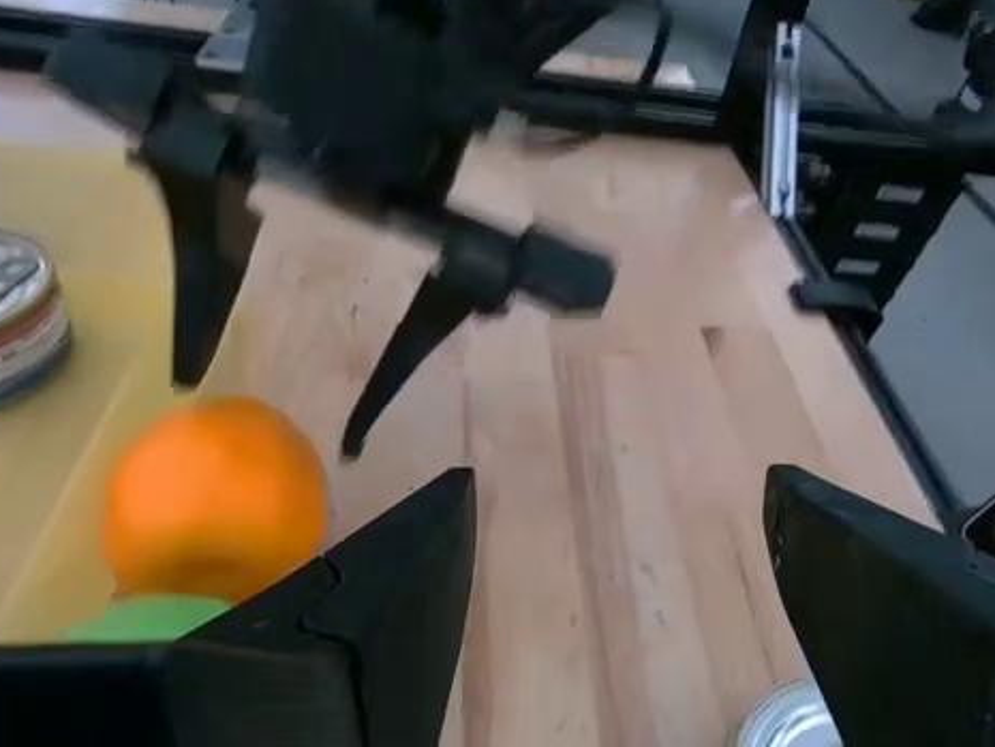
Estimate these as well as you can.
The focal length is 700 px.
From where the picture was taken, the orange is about 21.2 centimeters away.
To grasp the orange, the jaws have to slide left.
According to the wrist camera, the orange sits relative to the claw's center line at 6.1 centimeters down.
